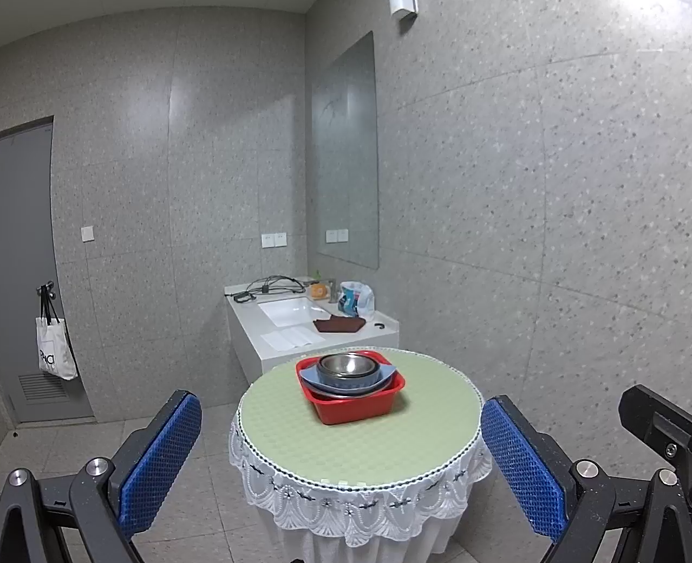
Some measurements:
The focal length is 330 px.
- Distance of point x=180, y=414 from the lens? Tell me briefly.
- It's 9.6 cm away.
- I need to know which of point x=506, y=214 and point x=146, y=338 is farther from the camera. Tell me briefly.
- Point x=146, y=338 sits farther back.
- Quick check: how far is point x=405, y=499 from point x=180, y=414? Tell me briefly.
- I'd say 52.7 cm.
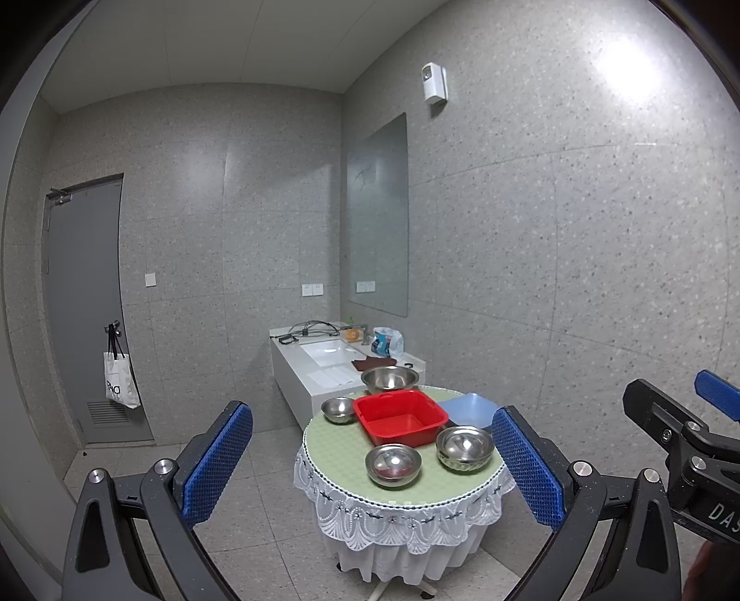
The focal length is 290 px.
- Distance of point x=268, y=397 from the lens? Tell me briefly.
- It's 210.7 cm away.
- I need to know which of point x=347, y=216 and point x=496, y=97 is farther from the camera. Tell me briefly.
- Point x=347, y=216 sits farther back.
- Quick check: how far is point x=156, y=391 from point x=406, y=102? Tell me briefly.
- I'd say 259.4 cm.
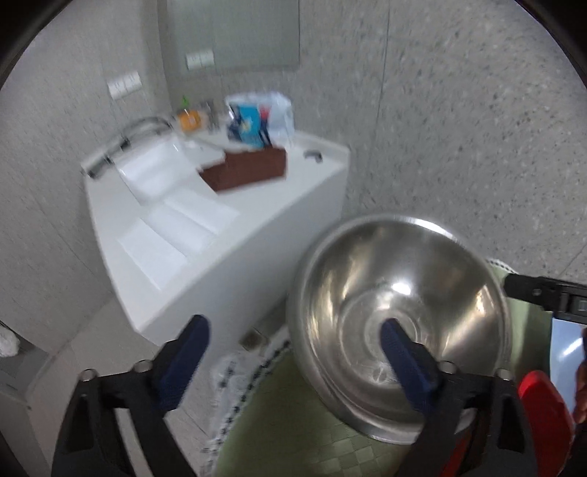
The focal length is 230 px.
- Distance of point x=173, y=208 from the lens? Tell me briefly.
- It's 46.4 cm away.
- I need to know which of point x=121, y=172 and point x=324, y=179 is farther from the camera. Tell me briefly.
- Point x=121, y=172 sits farther back.
- Quick check: how far is point x=173, y=208 from point x=476, y=141? Tell me briefly.
- I'd say 60.6 cm.
